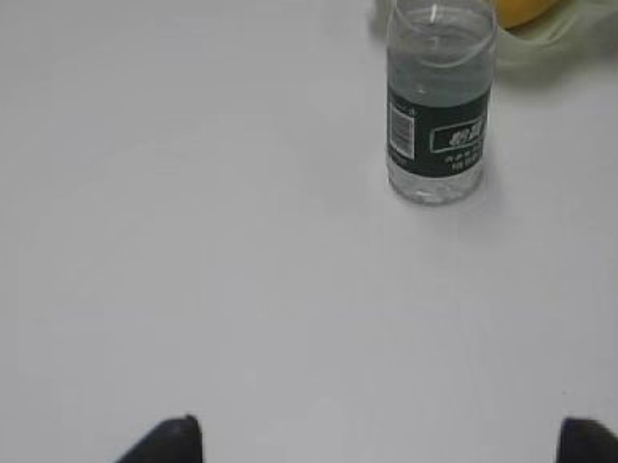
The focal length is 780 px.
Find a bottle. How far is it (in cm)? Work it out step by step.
Location: (441, 34)
Edge pixels: (387, 58), (494, 58)
Span in the image = 494 − 387 = 107 px
Real span ≈ 5.6 cm
Distance from the camera = focal length × real span / span in the image = 780 × 5.6 / 107 = 40.8 cm
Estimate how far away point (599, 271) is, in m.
0.44
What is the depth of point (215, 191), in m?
0.49
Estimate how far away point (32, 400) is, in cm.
39.8
